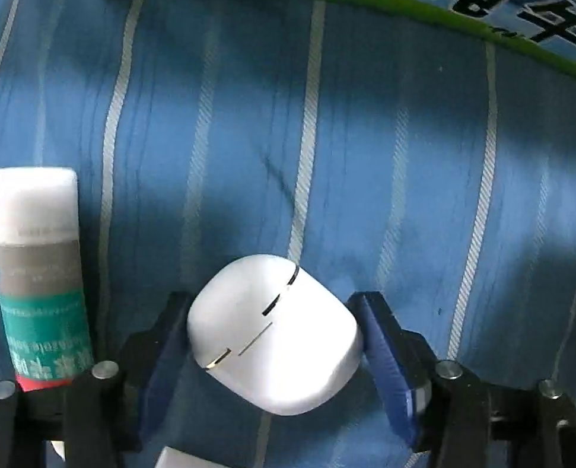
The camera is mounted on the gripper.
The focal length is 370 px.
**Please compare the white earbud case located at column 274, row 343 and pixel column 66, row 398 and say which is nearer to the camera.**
pixel column 66, row 398

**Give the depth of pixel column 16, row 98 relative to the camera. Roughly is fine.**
about 4 in

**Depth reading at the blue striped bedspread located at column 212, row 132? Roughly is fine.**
about 4 in

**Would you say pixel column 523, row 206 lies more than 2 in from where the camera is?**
yes

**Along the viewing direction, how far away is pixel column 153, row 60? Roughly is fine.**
about 4 in

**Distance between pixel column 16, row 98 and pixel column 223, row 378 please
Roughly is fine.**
about 5 in

